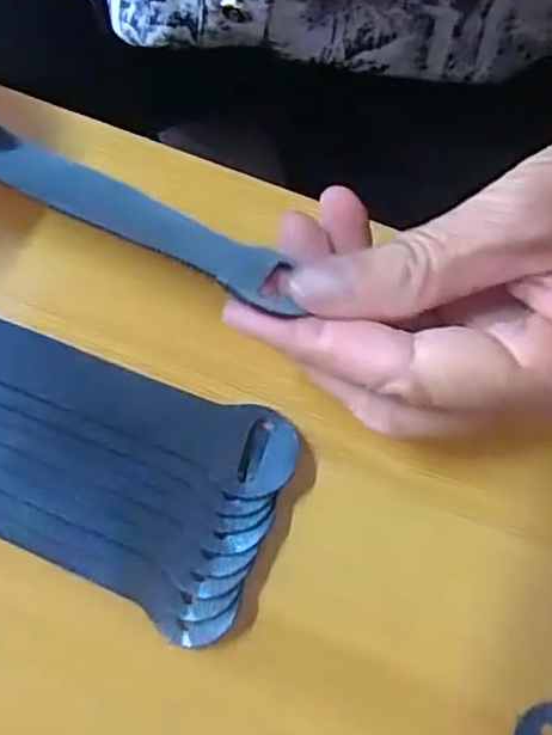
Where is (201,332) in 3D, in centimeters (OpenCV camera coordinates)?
(-2.4, -1.2, 23.0)

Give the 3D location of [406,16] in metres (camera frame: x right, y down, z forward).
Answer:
(0.047, -0.130, 0.267)

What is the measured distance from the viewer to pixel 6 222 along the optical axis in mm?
227

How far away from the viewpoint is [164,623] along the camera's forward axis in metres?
0.21

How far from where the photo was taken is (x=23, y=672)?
0.22 meters

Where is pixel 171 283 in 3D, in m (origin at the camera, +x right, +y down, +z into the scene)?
(-0.034, -0.028, 0.233)

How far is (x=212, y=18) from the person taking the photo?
0.861 feet

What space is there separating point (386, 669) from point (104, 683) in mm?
81

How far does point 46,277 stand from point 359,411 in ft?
0.34

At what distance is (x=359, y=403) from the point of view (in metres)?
0.20

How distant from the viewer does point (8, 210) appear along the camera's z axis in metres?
0.23

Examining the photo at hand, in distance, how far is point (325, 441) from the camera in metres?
0.23

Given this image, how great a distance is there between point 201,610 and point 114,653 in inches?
1.50

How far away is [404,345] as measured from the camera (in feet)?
0.59

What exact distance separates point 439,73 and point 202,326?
0.15 m

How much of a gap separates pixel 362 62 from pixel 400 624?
199 millimetres

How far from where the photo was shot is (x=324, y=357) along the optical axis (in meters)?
0.18
